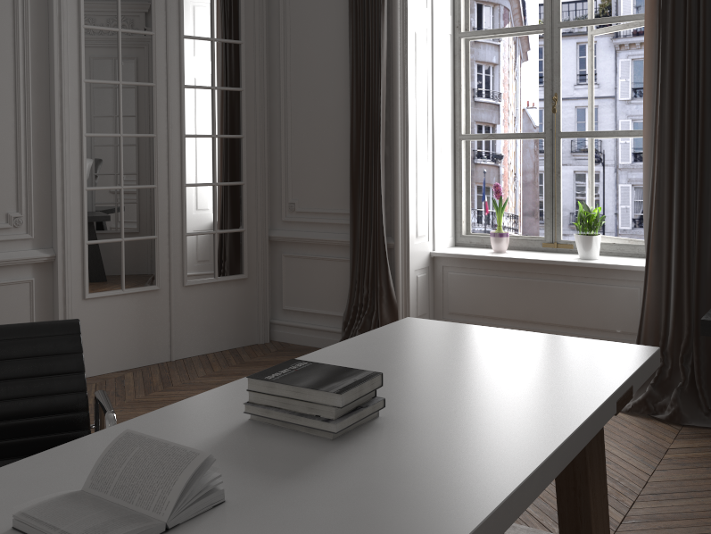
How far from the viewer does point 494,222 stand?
848 centimetres

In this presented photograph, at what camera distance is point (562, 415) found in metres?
1.93

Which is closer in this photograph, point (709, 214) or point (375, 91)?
point (709, 214)

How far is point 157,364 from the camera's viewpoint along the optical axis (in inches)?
207

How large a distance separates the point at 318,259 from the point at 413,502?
4208 millimetres

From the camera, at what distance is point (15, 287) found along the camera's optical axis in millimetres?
4622

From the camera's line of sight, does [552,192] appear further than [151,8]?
Yes

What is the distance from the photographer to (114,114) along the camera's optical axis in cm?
486

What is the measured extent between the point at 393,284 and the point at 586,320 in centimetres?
123

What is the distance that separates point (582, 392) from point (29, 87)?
375cm

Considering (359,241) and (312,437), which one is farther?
(359,241)

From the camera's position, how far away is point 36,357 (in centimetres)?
211

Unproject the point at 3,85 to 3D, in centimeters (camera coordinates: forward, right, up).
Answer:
(443, -205, 105)

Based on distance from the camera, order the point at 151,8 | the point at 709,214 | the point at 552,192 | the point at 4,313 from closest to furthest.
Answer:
1. the point at 709,214
2. the point at 4,313
3. the point at 151,8
4. the point at 552,192

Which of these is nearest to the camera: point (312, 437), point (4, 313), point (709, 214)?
point (312, 437)

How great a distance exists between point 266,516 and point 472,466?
44cm

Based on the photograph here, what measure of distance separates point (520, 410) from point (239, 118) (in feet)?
13.1

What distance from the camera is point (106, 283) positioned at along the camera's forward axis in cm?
496

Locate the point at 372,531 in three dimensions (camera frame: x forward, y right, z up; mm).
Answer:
(1355, 26, -429)

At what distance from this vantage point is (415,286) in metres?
5.35

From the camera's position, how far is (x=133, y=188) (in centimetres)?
500

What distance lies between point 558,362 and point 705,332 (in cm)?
91

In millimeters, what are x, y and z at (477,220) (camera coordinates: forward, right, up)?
(8526, 1311, 508)
